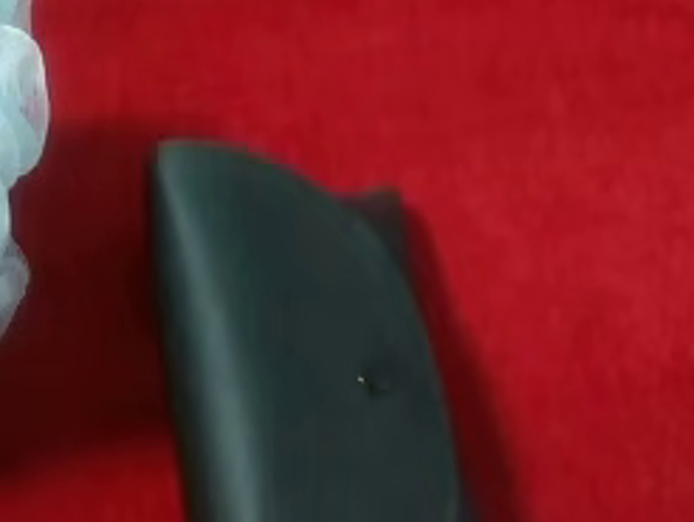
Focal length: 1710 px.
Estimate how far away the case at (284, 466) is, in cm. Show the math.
True span ≈ 6.3 cm
Opposite edges: (184, 483), (452, 439)
Span in pixels = √((452 - 184)² + (483 - 439)²) = 272 px
Depth = focal length · true span / span in pixels = 1710 · 6.3 / 272 = 39.6 cm
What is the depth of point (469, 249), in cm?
48.3
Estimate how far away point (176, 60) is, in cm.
53.3
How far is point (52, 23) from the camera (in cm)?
54.5
